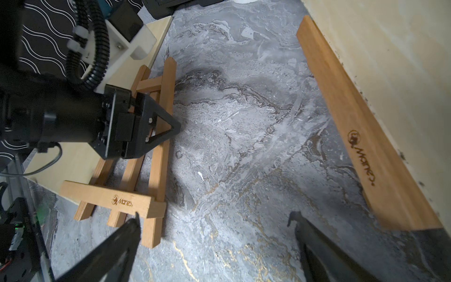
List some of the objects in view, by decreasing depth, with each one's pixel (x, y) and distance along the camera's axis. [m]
light wooden board: [78, 162]; 0.327 m
light wooden board: [85, 209]; 0.244 m
light wooden board: [116, 218]; 0.214 m
wooden easel: [122, 200]; 0.189 m
light wooden board: [130, 203]; 0.182 m
light wooden board: [152, 228]; 0.181 m
light wooden board: [395, 198]; 0.099 m

